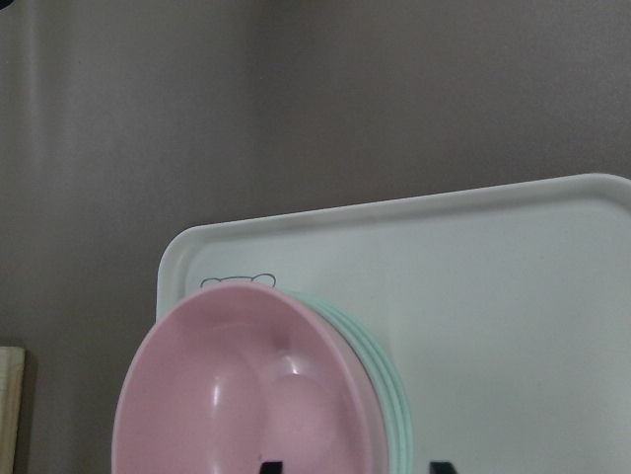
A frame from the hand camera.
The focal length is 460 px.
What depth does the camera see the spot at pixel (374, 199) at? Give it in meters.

Around 0.287 meters.

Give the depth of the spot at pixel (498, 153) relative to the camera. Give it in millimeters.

Around 262 millimeters.

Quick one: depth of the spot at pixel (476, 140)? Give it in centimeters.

Around 26.8 centimeters.

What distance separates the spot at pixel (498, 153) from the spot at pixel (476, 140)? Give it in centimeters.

Around 1.5 centimeters.

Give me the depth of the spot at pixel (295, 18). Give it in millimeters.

Around 335 millimeters.

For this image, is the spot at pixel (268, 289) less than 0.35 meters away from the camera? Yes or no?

Yes.

